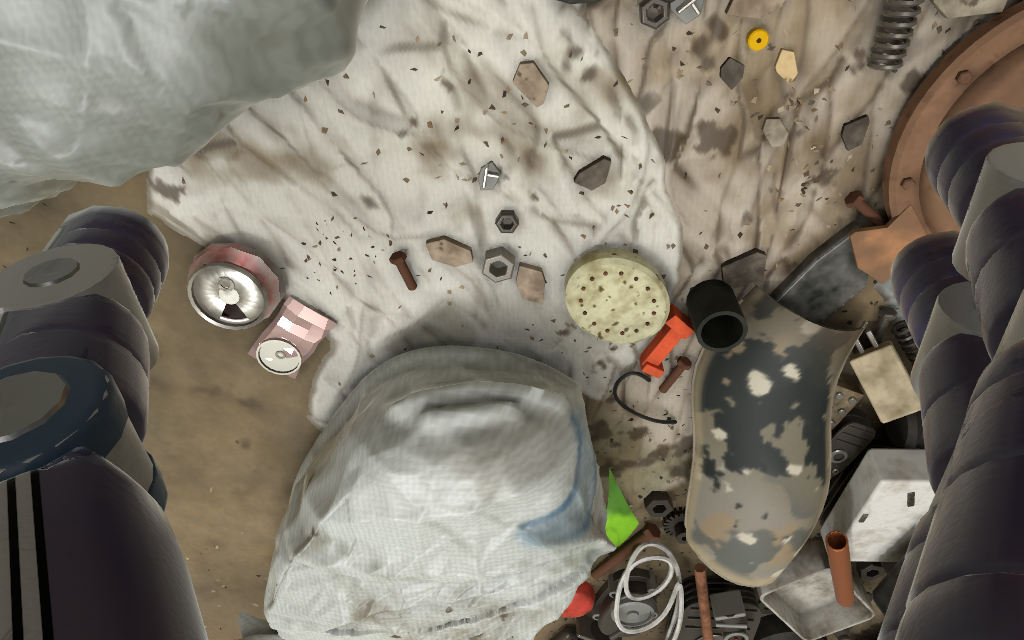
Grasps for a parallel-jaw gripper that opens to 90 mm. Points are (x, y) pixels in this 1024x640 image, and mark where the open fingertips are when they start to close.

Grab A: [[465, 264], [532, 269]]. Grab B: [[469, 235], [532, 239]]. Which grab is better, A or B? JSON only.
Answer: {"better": "A", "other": "slips"}

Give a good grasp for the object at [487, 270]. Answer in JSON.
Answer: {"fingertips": [[468, 259], [530, 263]]}

